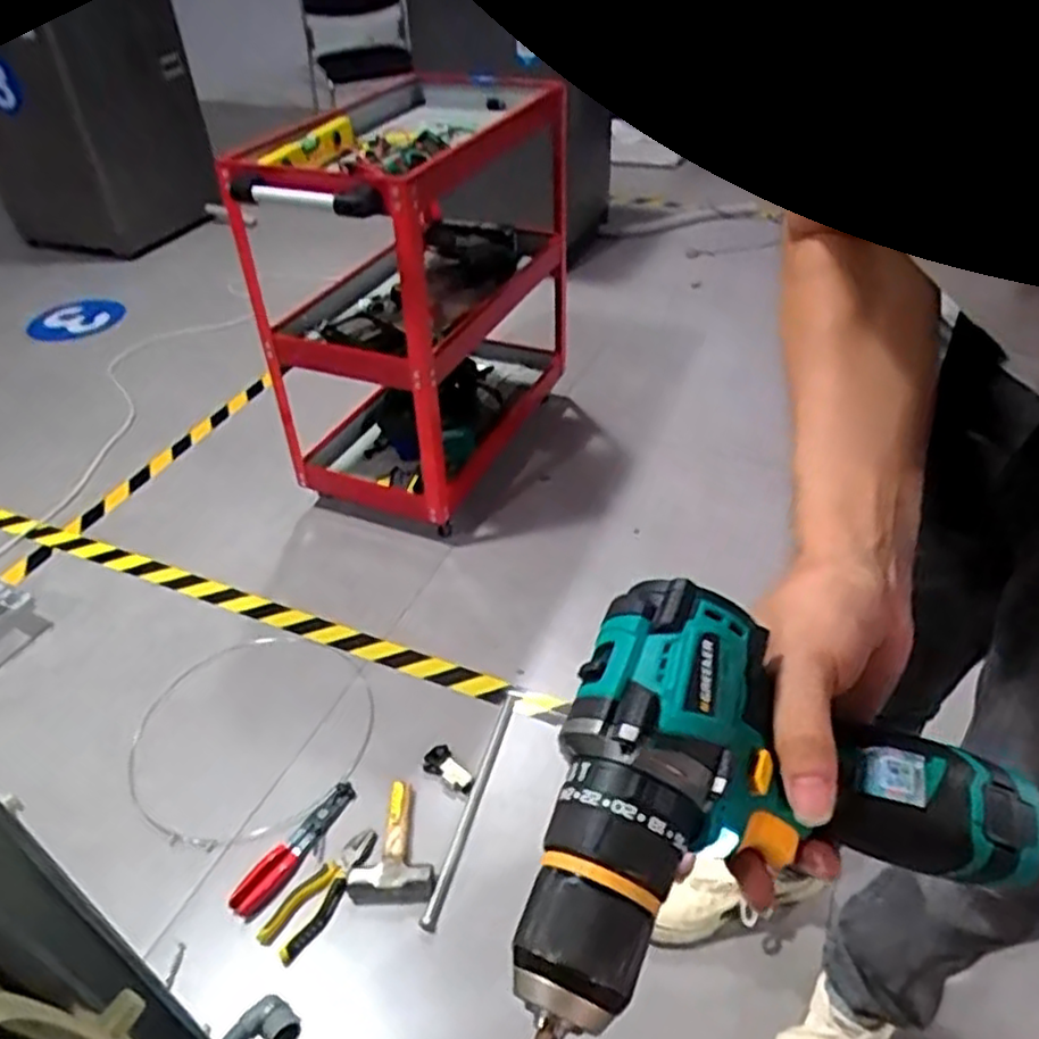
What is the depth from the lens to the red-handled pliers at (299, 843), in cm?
112.0
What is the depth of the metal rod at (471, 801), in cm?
116.7
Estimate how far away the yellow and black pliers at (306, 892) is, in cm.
106.9
